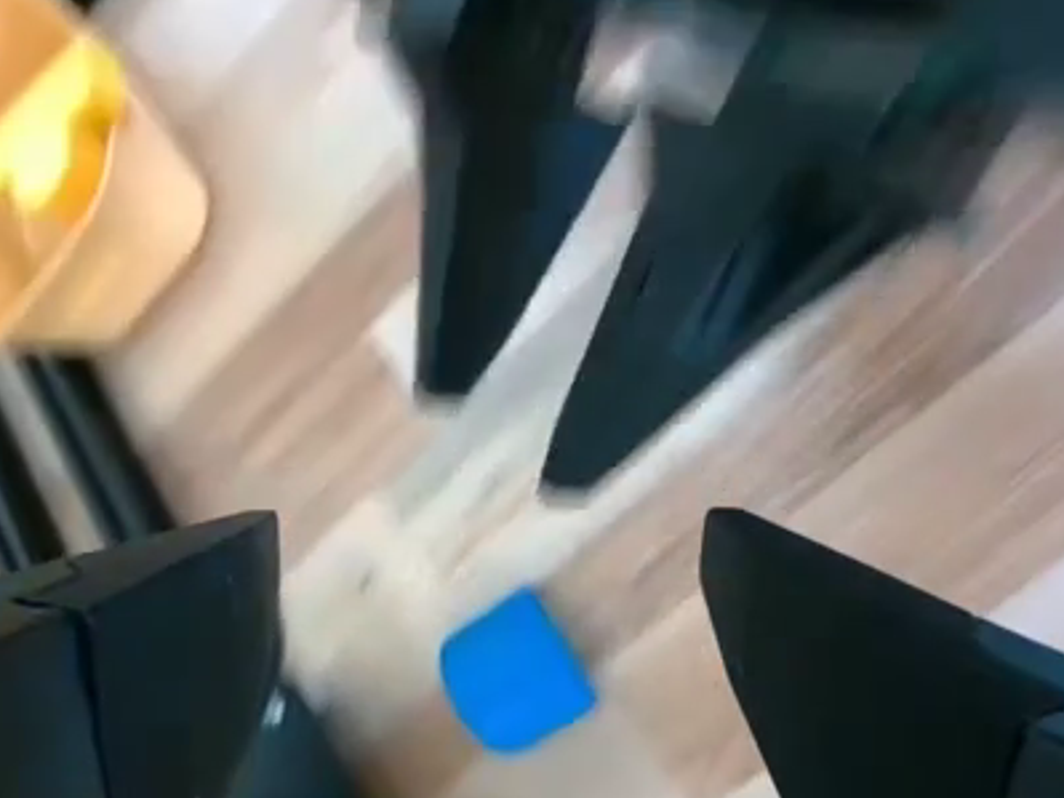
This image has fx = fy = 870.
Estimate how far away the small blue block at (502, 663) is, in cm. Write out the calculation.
Real size ~ 3.7 cm
Edge pixels: (475, 621), (548, 733)
Size in the image = sqrt((548 - 475)**2 + (733 - 621)**2) = 134 px
Distance from the camera = focal length * real size / size in the image = 870 * 3.7 / 134 = 24.0 cm
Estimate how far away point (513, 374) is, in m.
0.267
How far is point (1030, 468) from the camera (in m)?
0.200
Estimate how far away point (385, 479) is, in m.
0.283
